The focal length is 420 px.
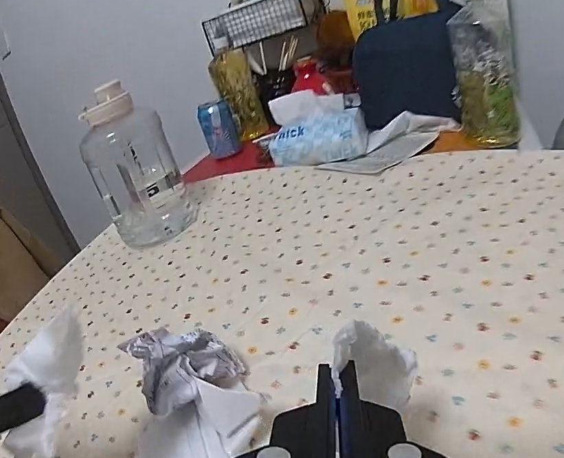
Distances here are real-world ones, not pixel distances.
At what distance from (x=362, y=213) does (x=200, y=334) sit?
243mm

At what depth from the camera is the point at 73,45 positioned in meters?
1.273

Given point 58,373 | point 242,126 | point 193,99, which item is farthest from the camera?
point 193,99

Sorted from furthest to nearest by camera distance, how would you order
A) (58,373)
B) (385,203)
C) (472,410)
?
(385,203)
(472,410)
(58,373)

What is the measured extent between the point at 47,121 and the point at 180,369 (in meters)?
1.669

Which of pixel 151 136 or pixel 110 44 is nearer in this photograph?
pixel 151 136

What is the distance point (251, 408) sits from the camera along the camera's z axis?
235mm

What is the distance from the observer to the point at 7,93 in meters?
1.539

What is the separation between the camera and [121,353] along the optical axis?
14.87 inches

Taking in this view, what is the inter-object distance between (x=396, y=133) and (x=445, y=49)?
0.507 ft

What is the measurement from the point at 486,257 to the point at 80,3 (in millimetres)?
1442

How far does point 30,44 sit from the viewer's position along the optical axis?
1.345 m

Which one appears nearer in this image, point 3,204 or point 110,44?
point 110,44

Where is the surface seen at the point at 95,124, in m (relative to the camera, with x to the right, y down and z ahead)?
(-0.248, -0.140, 0.510)

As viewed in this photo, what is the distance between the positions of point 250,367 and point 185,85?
3.498 feet

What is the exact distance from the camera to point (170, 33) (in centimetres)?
111.7

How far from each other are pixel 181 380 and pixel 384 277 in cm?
19.3

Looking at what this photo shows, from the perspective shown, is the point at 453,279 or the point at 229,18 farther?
the point at 229,18

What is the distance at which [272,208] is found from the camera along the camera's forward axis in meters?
0.548

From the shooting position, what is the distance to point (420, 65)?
1.933 ft

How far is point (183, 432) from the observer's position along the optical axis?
272 mm

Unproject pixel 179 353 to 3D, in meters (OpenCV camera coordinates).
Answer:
(-0.069, 0.081, 0.266)

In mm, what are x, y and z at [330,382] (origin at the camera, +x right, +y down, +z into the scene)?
(12, 40, 104)
